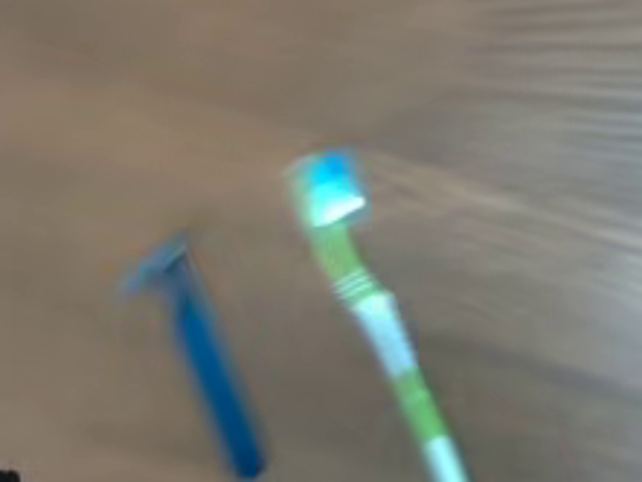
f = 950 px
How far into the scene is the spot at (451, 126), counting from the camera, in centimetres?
43.4 cm
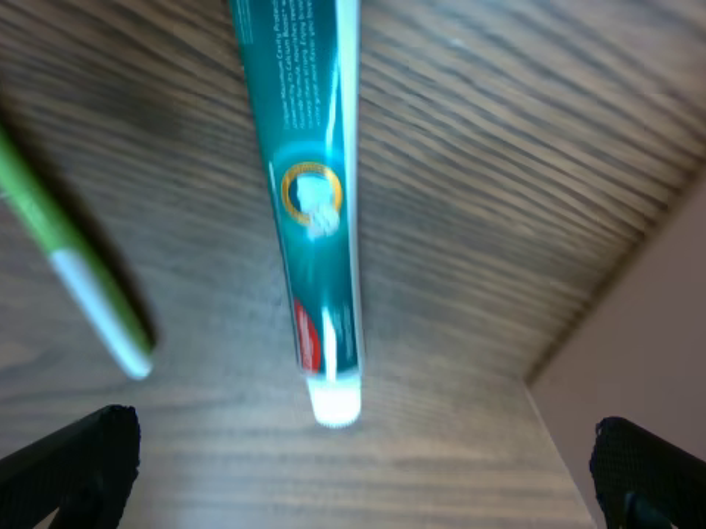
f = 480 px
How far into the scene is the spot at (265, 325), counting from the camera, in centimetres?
15.6 cm
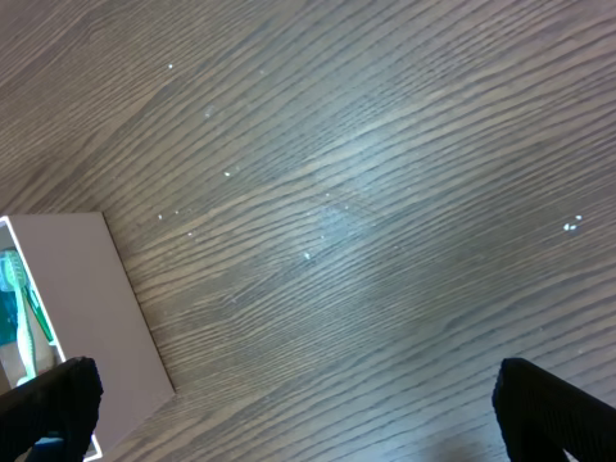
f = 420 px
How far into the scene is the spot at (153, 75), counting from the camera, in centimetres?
36.8 cm
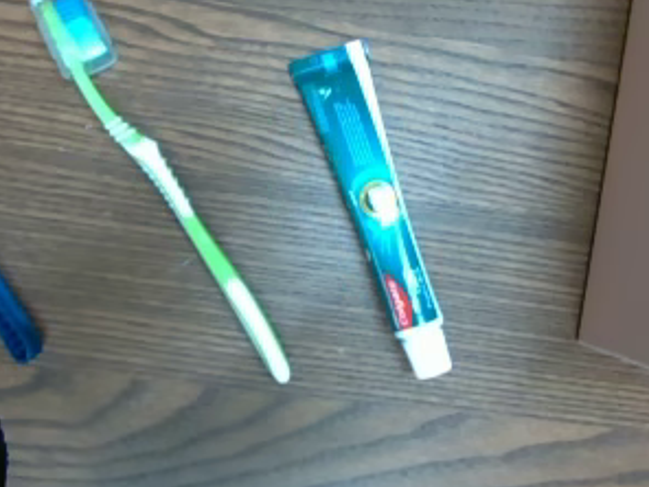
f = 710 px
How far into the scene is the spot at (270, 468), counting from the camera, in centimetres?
31.1 cm
